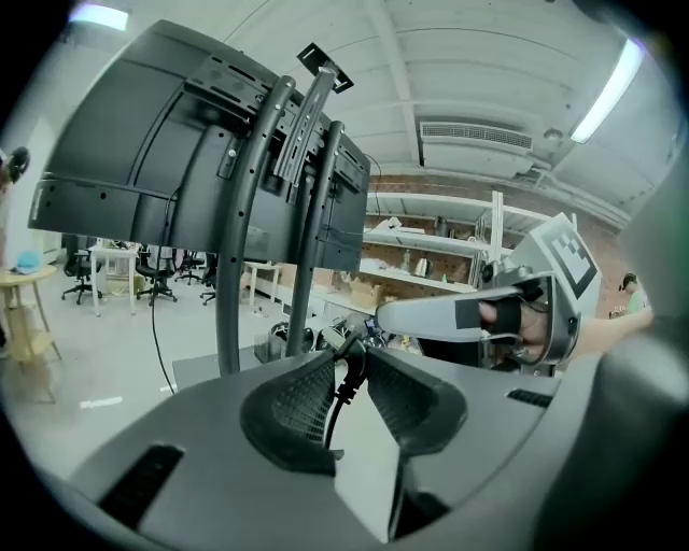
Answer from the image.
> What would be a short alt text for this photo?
Wrist-camera view of a gripper in a bright workshop
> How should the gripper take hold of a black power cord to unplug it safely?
By the plug body, pulling gently
> If you measured from the camera, would the spot at column 486, row 270 or the spot at column 222, row 262 be closer? Use a full sentence.
Of the spot at column 486, row 270 and the spot at column 222, row 262, the lower depth value goes to the spot at column 486, row 270.
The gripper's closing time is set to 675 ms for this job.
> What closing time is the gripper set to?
675 ms
> Would you say the screen stand at column 230, row 301 or the spot at column 455, row 320 is farther from the camera? Use a full sentence.
Between the screen stand at column 230, row 301 and the spot at column 455, row 320, the greater distance from the camera belongs to the screen stand at column 230, row 301.
> How far off is the spot at column 365, row 266 from whoever took this picture? (in cm) Roughly is fine. Use a full sentence.
The photo places the spot at column 365, row 266 at a depth of 178 centimeters.
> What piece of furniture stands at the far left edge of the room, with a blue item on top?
A small wooden table or stool
